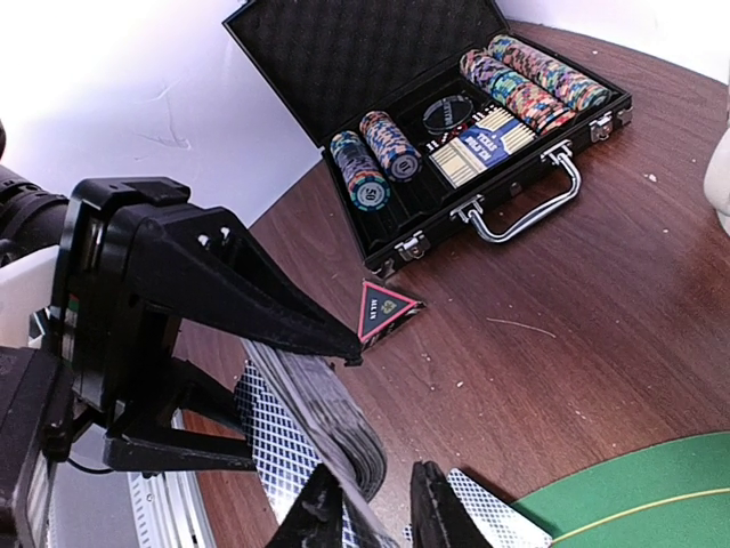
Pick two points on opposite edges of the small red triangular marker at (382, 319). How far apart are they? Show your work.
Physical size ≈ 4.8 cm
Edges: (373, 343), (394, 291)
Apparent size = √((394 − 373)² + (343 − 291)²) = 56 px
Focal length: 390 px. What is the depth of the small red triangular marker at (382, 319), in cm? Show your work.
Distance from the camera = focal length × physical size / apparent size = 390 × 4.8 / 56 = 33.4 cm
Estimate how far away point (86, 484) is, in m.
0.45
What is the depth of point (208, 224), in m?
0.12
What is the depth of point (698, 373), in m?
0.18
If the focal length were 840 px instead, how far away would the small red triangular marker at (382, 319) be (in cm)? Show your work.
Distance from the camera = focal length × physical size / apparent size = 840 × 4.8 / 56 = 72.0 cm
